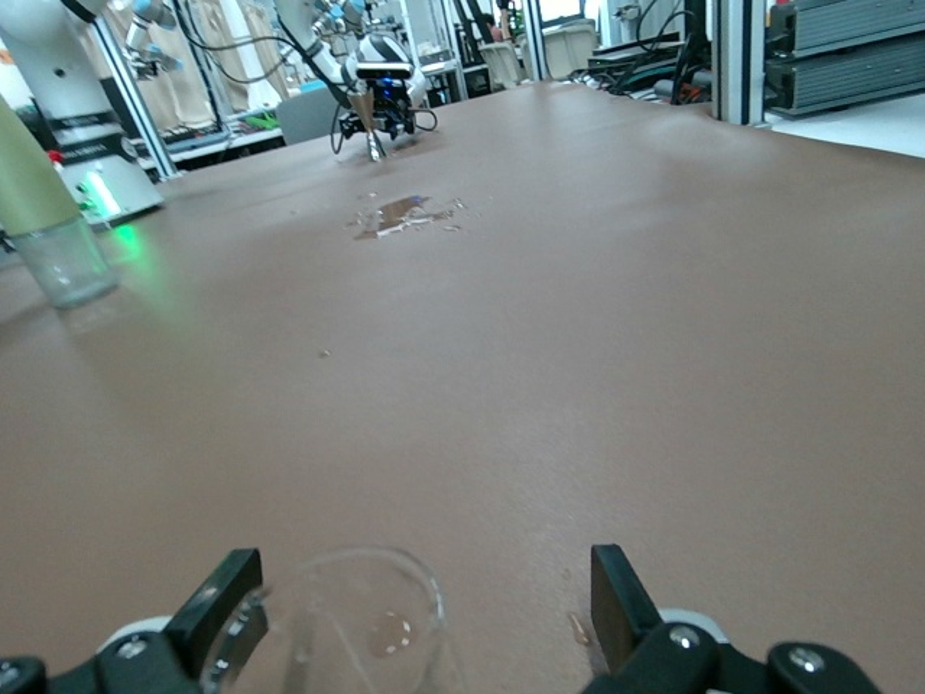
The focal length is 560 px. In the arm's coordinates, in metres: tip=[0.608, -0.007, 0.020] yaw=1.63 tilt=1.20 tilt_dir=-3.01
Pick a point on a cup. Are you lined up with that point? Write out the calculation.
Cup: at (354, 622)
Where the gripper would land if it went straight down: (452, 619)
Offset right in the image ≈ -0.033 m
Offset up in the image ≈ 0.005 m
Image right, in the arm's axes = (cos(yaw), sin(yaw)) = (cos(1.63), sin(1.63)) = (-0.059, 0.998)
Image up, in the arm's axes = (-sin(yaw), cos(yaw)) = (-0.998, -0.059)
Move = offset right × image right + offset up × image up = -0.033 × (-0.059, 0.998) + 0.005 × (-0.998, -0.059) = (-0.003, -0.033) m
New position = tip + move = (0.608, -0.007) + (-0.003, -0.033) = (0.605, -0.040) m
Distance to move = √((-0.003)² + (-0.033)²) = 0.033 m
Lined up (within 0.02 m)? 0.033 ≥ 0.02, so no
